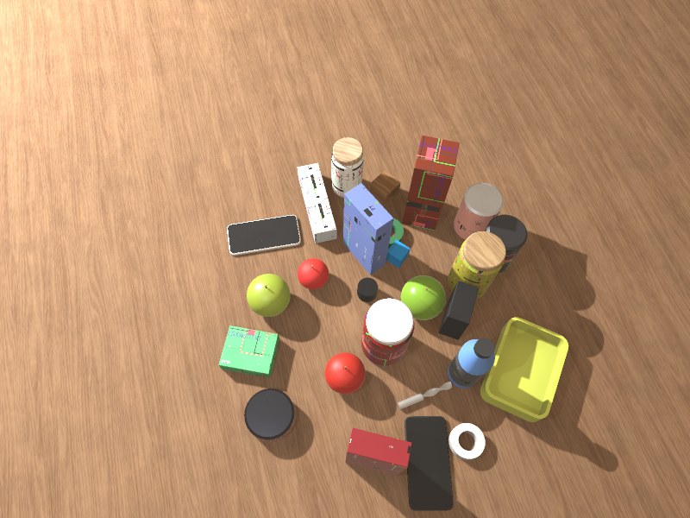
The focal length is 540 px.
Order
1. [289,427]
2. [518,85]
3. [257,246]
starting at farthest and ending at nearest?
[518,85] > [257,246] > [289,427]

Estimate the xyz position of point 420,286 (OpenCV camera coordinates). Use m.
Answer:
(0.136, 0.049, 0.980)

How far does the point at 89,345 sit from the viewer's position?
1.001 meters

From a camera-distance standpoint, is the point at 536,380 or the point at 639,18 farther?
the point at 639,18

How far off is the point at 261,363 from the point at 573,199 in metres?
0.728

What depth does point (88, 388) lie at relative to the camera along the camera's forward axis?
0.967 metres

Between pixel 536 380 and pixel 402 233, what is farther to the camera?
pixel 402 233

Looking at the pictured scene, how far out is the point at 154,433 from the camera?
0.936m

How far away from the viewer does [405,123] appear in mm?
1234

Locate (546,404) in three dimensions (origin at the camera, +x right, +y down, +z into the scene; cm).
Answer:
(34.7, 25.1, 93.7)

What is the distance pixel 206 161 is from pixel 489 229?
24.26 inches

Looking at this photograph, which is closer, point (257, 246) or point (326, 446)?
point (326, 446)

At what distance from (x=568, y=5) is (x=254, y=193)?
96.4 cm

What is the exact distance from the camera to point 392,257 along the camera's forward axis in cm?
106.0

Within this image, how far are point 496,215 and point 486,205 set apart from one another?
28 mm

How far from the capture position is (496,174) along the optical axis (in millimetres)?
1176

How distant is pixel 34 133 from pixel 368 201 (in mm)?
802

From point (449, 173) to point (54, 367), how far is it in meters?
0.786

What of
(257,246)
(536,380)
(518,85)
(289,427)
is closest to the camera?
(289,427)

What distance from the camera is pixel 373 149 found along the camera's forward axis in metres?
1.201

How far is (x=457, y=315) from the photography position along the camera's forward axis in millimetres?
937

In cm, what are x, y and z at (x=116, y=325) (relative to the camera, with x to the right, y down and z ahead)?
(-42.9, 12.5, 101.8)

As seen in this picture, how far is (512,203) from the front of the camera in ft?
3.760
